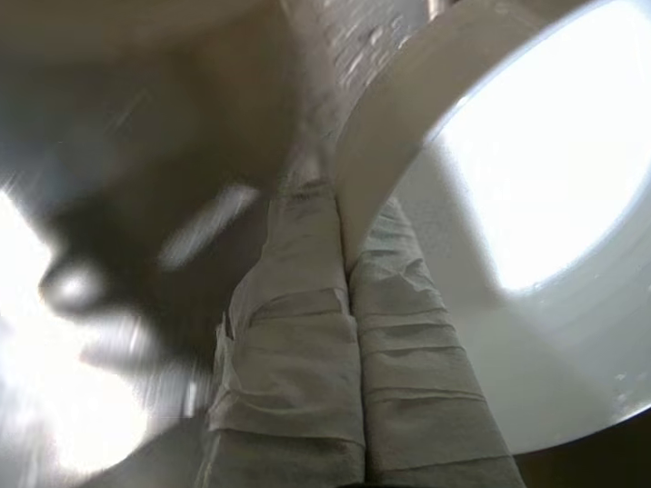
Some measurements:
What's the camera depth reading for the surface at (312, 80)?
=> About 225 mm
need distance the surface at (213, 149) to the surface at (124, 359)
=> About 96 mm
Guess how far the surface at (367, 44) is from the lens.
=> About 228 mm
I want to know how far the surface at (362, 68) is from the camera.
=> About 236 mm
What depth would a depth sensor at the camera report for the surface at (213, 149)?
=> About 216 mm
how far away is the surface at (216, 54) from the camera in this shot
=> About 200 mm
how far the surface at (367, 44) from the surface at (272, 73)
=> About 42 mm
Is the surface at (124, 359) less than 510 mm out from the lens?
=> Yep
